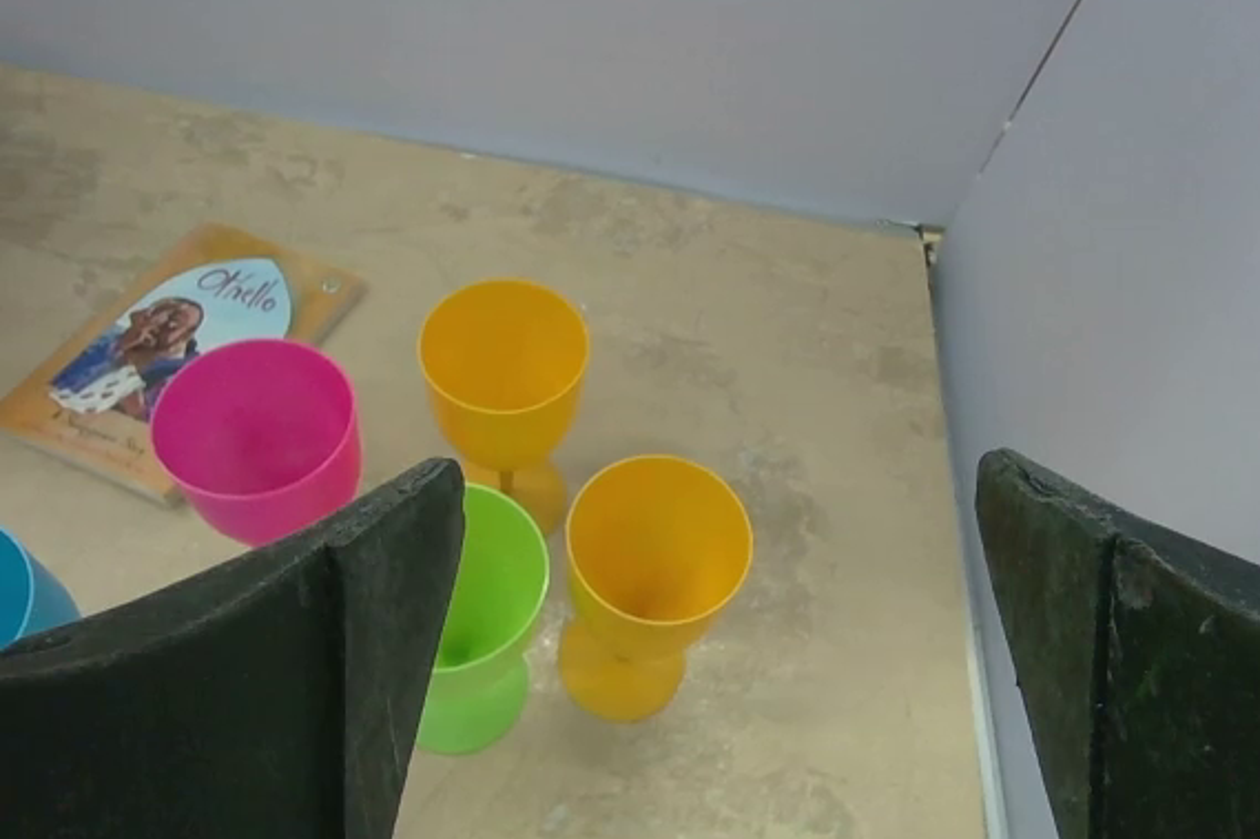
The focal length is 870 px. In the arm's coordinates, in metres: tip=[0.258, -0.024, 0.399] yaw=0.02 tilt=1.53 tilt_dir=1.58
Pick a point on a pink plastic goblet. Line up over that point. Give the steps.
Pink plastic goblet: at (253, 421)
Spot straight below the gripper: (588, 832)
Offset right in the picture ≈ -0.186 m
Offset up in the picture ≈ 0.160 m
Picture right, in the arm's axes = (cos(yaw), sin(yaw)) = (cos(0.02), sin(0.02)) = (1.000, 0.020)
Picture up, in the arm's axes = (-sin(yaw), cos(yaw)) = (-0.020, 1.000)
Move = offset right * picture right + offset up * picture up = -0.186 * (1.000, 0.020) + 0.160 * (-0.020, 1.000) = (-0.189, 0.156) m
Goal = tip + move = (0.258, -0.024) + (-0.189, 0.156) = (0.069, 0.132) m
Distance to move = sqrt((-0.189)^2 + 0.156^2) = 0.245 m
Already lined up (within 0.02 m)? 0.245 >= 0.02, so no
